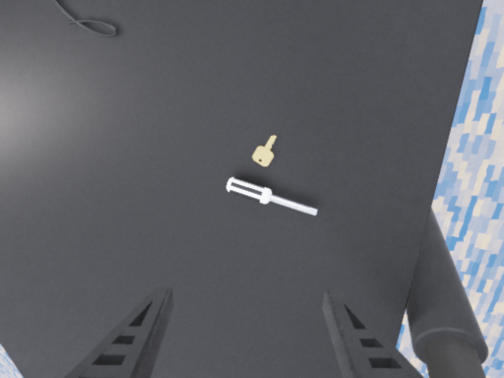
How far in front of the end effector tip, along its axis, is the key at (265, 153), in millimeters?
About 293 millimeters

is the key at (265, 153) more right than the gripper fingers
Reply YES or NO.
YES

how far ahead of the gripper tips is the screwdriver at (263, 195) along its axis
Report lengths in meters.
About 0.284 meters

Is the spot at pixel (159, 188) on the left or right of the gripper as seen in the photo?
Left

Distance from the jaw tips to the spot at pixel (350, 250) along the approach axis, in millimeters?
About 280 millimeters

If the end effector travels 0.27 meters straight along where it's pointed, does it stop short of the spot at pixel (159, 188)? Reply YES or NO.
YES

